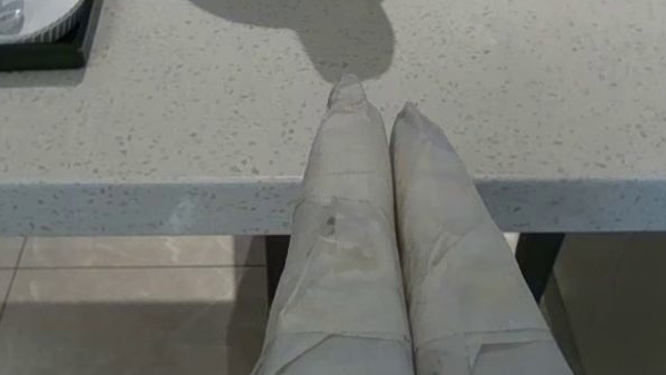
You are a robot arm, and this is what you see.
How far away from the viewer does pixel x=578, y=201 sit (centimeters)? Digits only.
30.0
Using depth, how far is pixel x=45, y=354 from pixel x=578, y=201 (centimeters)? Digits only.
111.8
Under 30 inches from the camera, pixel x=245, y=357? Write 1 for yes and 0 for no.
0
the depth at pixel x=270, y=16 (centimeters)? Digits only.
37.4
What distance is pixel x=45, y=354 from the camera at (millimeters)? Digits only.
1208
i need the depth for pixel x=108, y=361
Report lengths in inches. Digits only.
47.3
